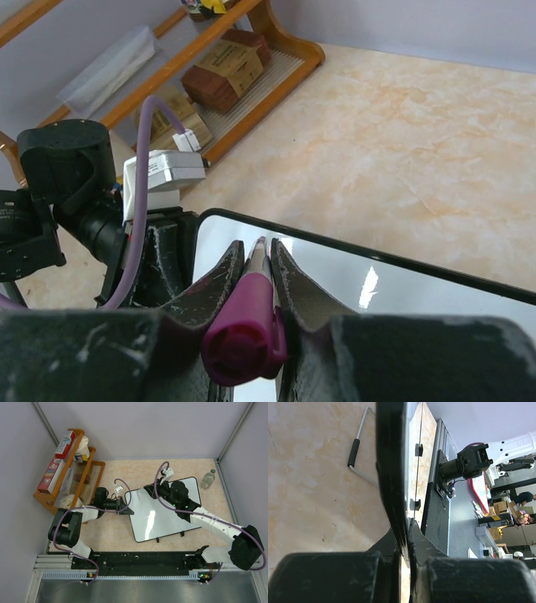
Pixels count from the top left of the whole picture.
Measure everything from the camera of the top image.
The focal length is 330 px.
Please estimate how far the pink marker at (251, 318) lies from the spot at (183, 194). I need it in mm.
512 mm

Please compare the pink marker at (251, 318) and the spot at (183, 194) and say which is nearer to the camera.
the pink marker at (251, 318)

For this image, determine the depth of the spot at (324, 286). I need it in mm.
212 mm

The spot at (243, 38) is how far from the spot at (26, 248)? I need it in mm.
499 mm

